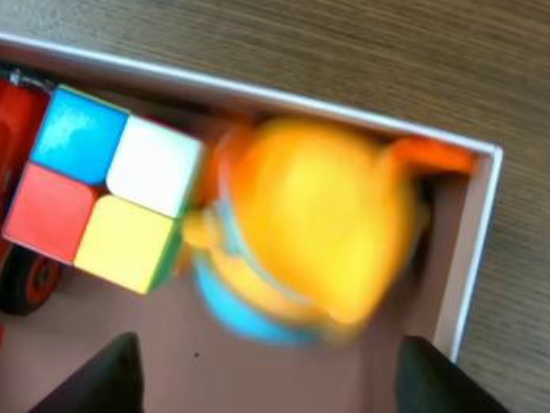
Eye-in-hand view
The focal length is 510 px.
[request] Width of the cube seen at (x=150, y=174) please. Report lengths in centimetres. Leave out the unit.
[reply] 2.4
